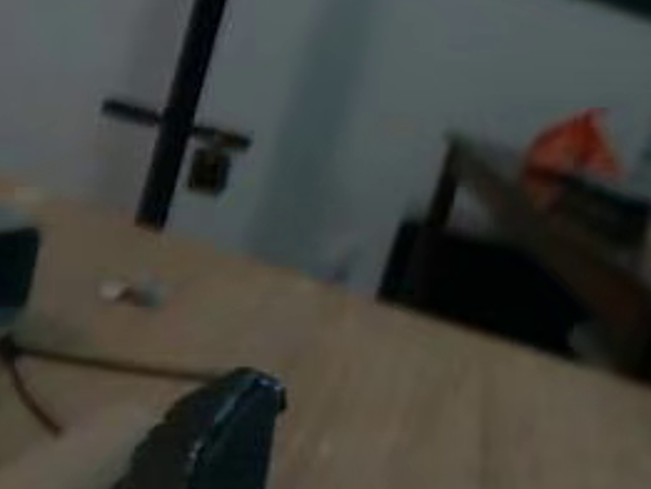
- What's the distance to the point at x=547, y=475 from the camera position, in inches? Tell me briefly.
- From where the picture was taken, the point at x=547, y=475 is about 19.8 inches away.
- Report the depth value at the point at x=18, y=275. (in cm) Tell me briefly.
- Looking through the camera, the point at x=18, y=275 is about 48.0 centimeters away.
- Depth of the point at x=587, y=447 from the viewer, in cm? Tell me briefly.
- Looking through the camera, the point at x=587, y=447 is about 55.5 centimeters away.
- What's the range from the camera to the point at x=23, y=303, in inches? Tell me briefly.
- The z-distance from the camera to the point at x=23, y=303 is 19.3 inches.
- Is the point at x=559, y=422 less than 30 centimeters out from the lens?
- No
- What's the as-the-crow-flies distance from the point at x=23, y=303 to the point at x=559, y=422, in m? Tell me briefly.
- distance from the point at x=23, y=303 to the point at x=559, y=422 is roughly 0.301 meters
